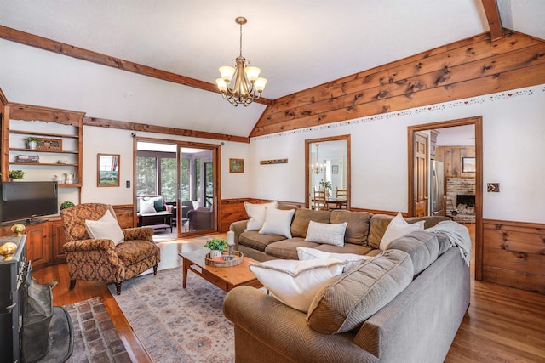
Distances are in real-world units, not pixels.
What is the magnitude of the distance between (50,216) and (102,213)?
1.25 meters

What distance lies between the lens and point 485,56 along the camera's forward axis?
3.36 m

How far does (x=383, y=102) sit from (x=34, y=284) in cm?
475

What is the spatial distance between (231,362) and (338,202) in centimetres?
574

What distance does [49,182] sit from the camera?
403 centimetres

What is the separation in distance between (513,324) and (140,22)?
4756mm

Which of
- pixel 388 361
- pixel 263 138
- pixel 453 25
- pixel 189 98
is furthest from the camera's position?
pixel 263 138

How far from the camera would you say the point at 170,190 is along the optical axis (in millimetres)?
8445

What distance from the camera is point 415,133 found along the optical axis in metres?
4.05

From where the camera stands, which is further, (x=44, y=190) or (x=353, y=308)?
(x=44, y=190)

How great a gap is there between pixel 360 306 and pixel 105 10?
11.4ft

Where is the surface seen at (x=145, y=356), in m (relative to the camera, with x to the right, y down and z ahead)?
(-0.95, 1.30, 2.01)

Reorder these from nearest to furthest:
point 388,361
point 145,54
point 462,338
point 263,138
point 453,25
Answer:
point 388,361 < point 462,338 < point 453,25 < point 145,54 < point 263,138

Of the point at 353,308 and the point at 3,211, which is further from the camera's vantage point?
the point at 3,211

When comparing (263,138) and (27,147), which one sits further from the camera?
(263,138)

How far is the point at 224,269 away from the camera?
9.03ft

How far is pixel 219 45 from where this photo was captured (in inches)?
139

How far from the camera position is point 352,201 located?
4723 mm

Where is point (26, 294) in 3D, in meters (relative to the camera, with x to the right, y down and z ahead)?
(-1.75, 0.81, 1.93)

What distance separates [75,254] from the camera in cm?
307

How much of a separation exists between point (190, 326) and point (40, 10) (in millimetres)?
3474

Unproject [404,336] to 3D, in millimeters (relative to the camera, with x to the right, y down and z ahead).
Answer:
(554, 648, 1135)

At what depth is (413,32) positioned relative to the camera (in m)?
3.29
